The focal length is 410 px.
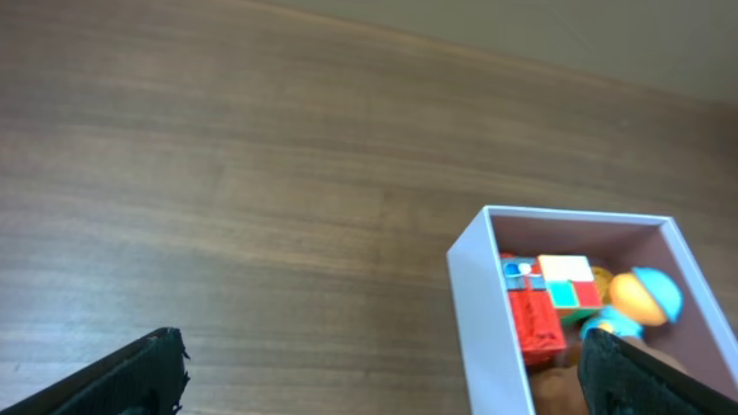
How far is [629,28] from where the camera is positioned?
1.828ft

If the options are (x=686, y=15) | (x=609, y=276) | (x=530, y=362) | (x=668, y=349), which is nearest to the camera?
(x=530, y=362)

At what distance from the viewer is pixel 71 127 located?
407 mm

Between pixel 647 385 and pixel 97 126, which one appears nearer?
pixel 647 385

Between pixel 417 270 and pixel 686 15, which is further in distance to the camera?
pixel 686 15

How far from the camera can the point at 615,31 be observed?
1.840 feet

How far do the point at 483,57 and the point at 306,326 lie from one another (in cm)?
45.8

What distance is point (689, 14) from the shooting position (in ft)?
1.747

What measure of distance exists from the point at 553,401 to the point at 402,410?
0.114 m

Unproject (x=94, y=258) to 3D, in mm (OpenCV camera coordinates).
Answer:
(-225, 42, 345)

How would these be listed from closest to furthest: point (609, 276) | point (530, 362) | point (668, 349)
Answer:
point (530, 362), point (668, 349), point (609, 276)

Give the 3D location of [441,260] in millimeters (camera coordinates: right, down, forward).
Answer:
(71, 52, 402)

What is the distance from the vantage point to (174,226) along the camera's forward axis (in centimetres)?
37.2

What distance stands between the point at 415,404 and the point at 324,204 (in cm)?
19.8

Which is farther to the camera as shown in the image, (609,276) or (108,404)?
(609,276)

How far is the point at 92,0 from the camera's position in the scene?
506 mm

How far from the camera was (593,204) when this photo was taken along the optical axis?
18.82 inches

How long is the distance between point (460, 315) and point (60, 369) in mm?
309

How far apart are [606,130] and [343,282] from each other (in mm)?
436

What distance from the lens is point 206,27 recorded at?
1.700 ft

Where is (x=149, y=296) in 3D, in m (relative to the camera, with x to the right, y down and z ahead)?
(-0.176, 0.071, 0.337)

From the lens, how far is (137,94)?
44.3 cm

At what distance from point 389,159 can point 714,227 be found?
1.378 ft
